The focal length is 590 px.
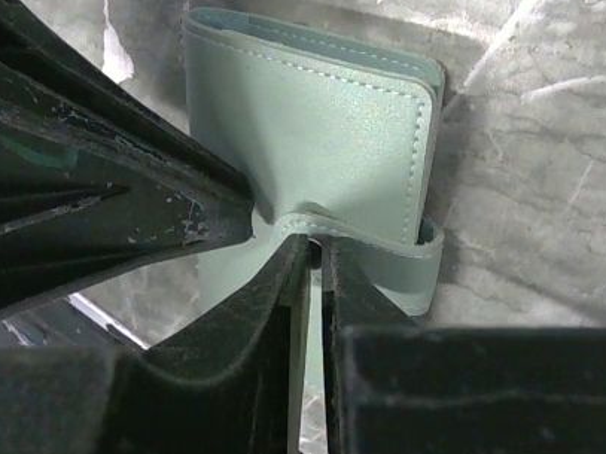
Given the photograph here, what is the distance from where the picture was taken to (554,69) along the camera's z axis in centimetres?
11.7

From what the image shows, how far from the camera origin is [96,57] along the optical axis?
206mm

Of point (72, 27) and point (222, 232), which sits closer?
point (222, 232)

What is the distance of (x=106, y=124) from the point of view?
13.2 cm

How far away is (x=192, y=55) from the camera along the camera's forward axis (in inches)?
6.07

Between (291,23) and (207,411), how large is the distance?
12.0 cm

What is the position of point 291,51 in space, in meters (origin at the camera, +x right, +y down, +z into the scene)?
(-0.003, -0.041, 0.133)

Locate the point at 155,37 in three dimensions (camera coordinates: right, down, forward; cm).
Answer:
(-4.7, -6.0, 18.4)

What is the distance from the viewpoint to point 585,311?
138 millimetres

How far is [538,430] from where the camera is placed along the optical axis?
3.1 cm

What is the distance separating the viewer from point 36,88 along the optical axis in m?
0.122

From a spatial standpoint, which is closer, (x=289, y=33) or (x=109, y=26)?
(x=289, y=33)

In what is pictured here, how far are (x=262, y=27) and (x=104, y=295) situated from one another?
0.576 feet

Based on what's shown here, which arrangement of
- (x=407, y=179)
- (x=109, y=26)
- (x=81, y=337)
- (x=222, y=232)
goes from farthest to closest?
(x=81, y=337)
(x=109, y=26)
(x=222, y=232)
(x=407, y=179)

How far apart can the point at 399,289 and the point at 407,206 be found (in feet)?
0.078

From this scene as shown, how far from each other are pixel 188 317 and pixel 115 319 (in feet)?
0.188

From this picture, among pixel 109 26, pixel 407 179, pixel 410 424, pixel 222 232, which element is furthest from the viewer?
pixel 109 26

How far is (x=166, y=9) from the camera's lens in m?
0.175

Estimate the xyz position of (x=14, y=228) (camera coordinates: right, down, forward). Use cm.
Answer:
(-6.4, 0.0, 13.4)

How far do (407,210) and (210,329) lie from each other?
2.53 inches

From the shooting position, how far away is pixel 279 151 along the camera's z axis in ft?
0.491

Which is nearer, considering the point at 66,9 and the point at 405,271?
the point at 405,271
